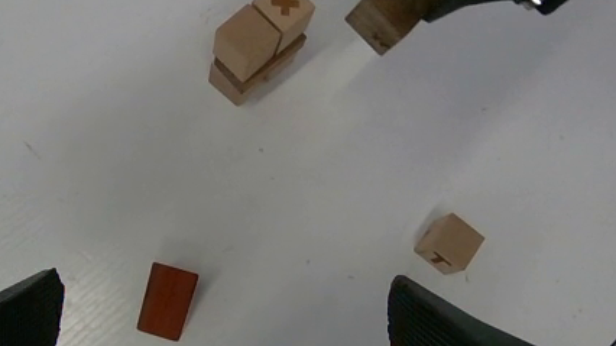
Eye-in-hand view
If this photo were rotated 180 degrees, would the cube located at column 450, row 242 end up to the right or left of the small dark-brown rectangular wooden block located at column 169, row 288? left
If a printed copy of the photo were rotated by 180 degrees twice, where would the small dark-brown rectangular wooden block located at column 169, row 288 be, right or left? left
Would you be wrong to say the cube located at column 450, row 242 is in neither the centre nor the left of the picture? no
